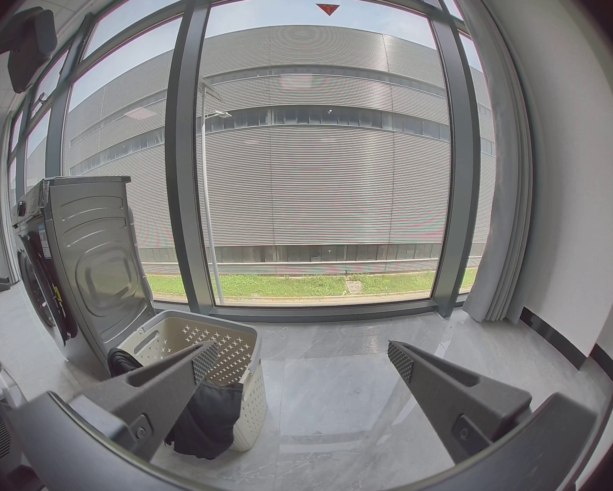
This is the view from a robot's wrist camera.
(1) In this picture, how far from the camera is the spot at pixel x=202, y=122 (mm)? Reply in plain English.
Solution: Roughly 749 mm.
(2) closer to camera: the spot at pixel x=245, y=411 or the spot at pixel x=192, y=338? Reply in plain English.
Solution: That's the spot at pixel x=245, y=411.
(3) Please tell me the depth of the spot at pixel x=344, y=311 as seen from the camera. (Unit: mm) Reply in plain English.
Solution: Roughly 1038 mm.
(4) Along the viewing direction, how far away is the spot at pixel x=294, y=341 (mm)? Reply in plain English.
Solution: Around 861 mm.
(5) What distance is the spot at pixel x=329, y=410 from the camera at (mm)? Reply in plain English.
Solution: It's 506 mm away.
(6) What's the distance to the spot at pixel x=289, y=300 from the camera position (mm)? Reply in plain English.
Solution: Roughly 1059 mm.
